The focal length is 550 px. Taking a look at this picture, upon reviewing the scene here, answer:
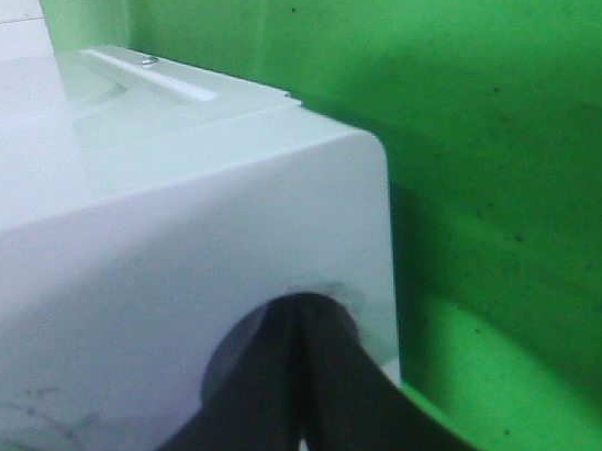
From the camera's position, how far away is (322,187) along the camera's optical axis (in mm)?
99

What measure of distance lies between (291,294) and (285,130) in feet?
0.106

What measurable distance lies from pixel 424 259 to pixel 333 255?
37 mm

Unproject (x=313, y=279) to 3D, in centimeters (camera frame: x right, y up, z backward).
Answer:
(0.2, -1.0, -10.5)

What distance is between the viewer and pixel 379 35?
0.405ft

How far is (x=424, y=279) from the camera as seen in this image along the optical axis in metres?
0.136

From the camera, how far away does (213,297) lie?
95 millimetres

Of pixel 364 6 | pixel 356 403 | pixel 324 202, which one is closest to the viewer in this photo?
pixel 356 403

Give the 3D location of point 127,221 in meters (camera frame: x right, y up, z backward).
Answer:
(-0.027, 0.001, -0.085)

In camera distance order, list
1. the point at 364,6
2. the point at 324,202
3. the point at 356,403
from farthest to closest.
the point at 364,6, the point at 324,202, the point at 356,403

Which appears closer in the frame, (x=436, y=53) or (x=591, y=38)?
(x=591, y=38)

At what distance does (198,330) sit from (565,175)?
6.7 centimetres

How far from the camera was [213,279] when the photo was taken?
94mm

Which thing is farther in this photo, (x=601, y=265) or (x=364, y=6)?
(x=364, y=6)

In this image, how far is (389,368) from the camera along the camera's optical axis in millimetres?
121

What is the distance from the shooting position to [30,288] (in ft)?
0.266

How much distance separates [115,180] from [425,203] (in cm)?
7.0

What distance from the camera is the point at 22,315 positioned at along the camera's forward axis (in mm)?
82

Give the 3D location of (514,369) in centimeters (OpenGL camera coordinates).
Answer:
(4.4, -2.9, -11.7)

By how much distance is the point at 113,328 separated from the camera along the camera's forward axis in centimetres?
8.9

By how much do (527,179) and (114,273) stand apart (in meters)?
0.073
